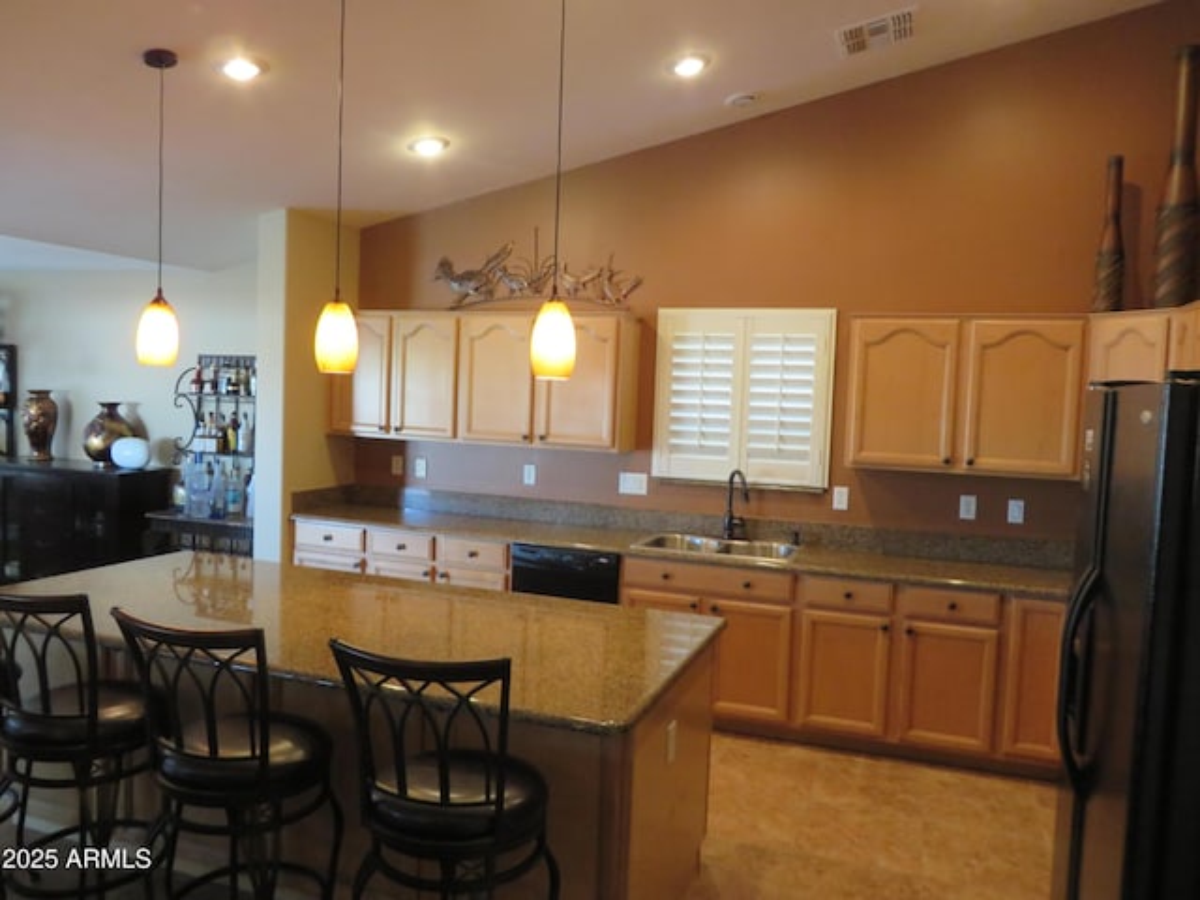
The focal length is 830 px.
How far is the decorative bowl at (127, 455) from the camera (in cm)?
602.0
